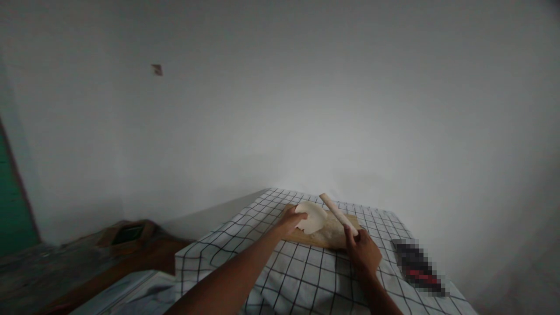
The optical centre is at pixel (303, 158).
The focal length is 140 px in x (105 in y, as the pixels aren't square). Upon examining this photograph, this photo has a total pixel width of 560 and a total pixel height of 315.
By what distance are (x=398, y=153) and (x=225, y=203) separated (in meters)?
1.027

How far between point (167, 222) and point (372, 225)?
4.681 feet

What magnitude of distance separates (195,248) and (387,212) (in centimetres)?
76.1

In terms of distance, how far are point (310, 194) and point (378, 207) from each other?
354 mm

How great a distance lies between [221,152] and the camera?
794mm

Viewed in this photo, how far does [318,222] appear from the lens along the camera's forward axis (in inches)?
18.67

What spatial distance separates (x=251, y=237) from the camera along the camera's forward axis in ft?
1.316

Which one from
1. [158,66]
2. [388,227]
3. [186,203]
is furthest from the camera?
[186,203]

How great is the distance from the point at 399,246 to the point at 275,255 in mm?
377

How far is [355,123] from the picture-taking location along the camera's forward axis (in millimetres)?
646

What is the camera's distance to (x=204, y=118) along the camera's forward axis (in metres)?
0.762

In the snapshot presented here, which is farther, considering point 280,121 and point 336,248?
point 280,121

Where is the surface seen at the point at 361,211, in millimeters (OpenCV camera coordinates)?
(276, 333, 655)

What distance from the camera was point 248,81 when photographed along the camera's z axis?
0.656 metres

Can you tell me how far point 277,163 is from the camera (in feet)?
2.426

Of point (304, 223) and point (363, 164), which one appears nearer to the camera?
point (304, 223)

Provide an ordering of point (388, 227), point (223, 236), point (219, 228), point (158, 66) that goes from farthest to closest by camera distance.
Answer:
point (158, 66), point (388, 227), point (219, 228), point (223, 236)

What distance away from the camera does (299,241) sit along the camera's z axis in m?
0.416

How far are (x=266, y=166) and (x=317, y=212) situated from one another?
0.411 m

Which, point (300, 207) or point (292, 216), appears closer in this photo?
point (292, 216)

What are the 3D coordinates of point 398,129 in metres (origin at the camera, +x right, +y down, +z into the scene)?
(0.433, -0.175, 0.628)

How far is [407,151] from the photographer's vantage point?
63.2 centimetres

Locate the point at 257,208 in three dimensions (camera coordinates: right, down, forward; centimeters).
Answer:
(-18.7, 26.9, 56.1)
